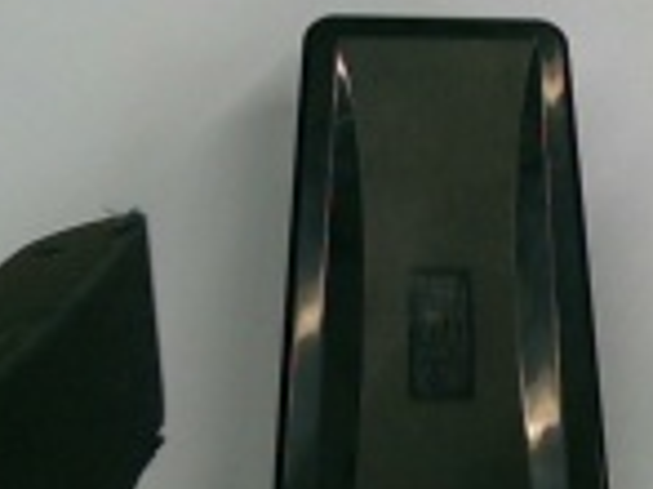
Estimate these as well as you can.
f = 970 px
the camera and the point at (428, 313) more than 40 centimeters apart?
[A] Yes [B] No
[B] No
the camera and the point at (637, 335) more than 10 centimeters apart?
[A] Yes [B] No
[A] Yes
the camera and the point at (73, 108) more than 10 centimeters apart?
[A] No [B] Yes
[B] Yes
the camera and the point at (499, 300) more than 40 centimeters apart?
[A] Yes [B] No
[B] No
the camera and the point at (553, 60) more than 41 centimeters apart?
[A] Yes [B] No
[B] No
the camera and the point at (508, 366) more than 22 centimeters apart?
[A] Yes [B] No
[B] No
What's the distance to the point at (393, 20) from the camera position?
[A] 38.4 centimeters [B] 18.2 centimeters [C] 170.3 centimeters [D] 80.9 centimeters
[B] 18.2 centimeters
How far from the point at (499, 300) is the point at (508, 366)?
1.1 centimeters
